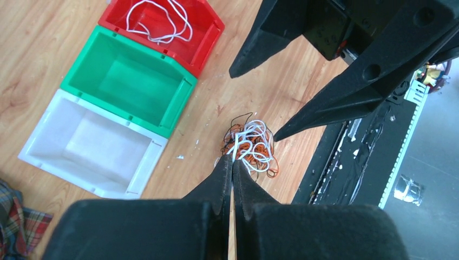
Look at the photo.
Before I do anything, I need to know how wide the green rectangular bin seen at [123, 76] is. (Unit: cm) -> 11.9
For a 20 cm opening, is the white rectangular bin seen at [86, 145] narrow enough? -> Yes
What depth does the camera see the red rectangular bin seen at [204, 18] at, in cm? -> 43.6
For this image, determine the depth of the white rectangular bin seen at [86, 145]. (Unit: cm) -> 43.0
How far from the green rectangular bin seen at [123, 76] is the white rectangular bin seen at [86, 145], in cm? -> 14.8
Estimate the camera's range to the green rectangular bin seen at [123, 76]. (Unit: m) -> 0.451
